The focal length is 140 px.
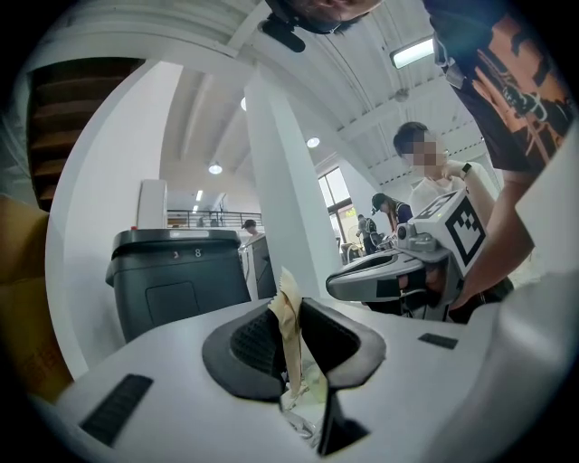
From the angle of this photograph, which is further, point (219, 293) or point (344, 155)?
point (344, 155)

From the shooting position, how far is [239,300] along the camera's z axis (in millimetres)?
526

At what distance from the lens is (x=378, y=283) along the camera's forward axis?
114 mm

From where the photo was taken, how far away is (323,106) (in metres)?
1.43

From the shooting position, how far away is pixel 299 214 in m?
0.49

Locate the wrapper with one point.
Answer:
(287, 312)

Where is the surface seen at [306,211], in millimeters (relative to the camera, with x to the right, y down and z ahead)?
(59, -70, 511)

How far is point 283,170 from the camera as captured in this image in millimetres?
532

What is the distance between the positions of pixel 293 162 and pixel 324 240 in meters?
0.35

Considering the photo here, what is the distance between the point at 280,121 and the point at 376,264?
75.7 centimetres

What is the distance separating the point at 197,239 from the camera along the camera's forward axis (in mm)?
427

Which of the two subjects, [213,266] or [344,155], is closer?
[213,266]

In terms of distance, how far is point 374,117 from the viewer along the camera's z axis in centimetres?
149.5

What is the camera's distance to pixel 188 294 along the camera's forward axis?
1.215ft

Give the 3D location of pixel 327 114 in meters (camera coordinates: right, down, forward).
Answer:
(0.519, -1.606, 1.531)

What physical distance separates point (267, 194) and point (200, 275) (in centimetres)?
43.3

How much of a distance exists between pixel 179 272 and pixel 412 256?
0.57 metres

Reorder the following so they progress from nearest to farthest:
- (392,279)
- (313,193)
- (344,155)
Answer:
(392,279) → (313,193) → (344,155)
